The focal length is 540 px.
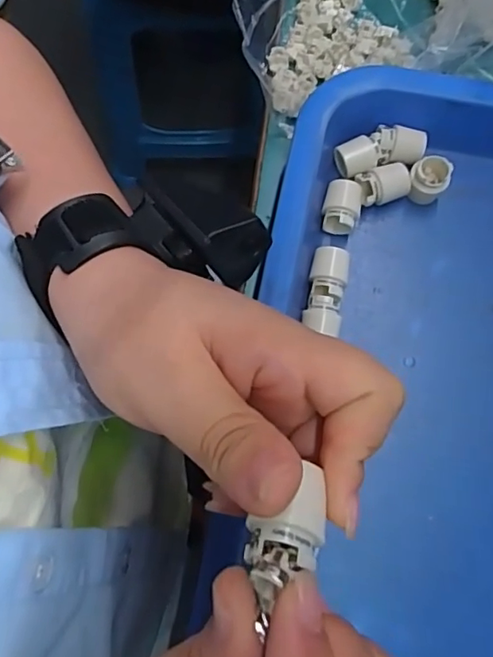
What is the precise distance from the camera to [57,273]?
0.196 meters

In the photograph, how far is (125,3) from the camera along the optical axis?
65.0cm

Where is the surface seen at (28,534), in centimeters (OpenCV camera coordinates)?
(-7.3, 6.8, 18.8)

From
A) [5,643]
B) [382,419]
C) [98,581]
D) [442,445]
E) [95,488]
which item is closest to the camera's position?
[382,419]

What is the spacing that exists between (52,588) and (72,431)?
0.065 m

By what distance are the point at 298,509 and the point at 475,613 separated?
0.193 m

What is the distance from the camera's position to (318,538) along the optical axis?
0.498 ft

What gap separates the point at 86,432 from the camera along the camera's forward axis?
10.33 inches

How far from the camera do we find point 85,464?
0.267m

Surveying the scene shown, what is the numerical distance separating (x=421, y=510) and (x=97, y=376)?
19.8cm

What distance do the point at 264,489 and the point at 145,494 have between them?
0.179m

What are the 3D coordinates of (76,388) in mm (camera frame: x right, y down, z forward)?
(-64, 22, 206)

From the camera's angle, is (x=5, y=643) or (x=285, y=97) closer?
(x=5, y=643)

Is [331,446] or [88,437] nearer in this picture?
[331,446]

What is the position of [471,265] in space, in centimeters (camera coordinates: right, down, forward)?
(13.0, -3.8, 31.6)

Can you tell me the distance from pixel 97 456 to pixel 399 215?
0.698 feet

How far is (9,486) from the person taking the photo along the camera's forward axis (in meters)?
0.181

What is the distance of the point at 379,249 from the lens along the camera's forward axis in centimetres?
31.5

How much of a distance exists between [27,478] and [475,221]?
27.3 cm

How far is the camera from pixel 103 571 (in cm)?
24.9

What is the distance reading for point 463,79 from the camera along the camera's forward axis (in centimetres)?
29.3

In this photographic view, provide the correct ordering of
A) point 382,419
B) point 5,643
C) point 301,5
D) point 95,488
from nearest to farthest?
point 382,419, point 5,643, point 95,488, point 301,5

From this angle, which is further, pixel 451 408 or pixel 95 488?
pixel 451 408
